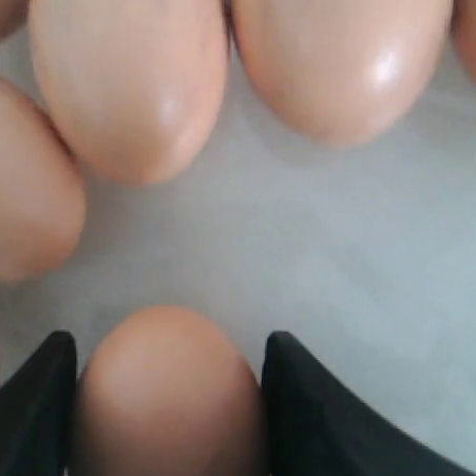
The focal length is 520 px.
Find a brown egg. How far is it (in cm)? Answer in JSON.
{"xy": [170, 426], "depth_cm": 9.3}
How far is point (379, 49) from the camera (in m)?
0.095
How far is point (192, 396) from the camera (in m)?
0.095
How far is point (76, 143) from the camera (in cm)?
10.7
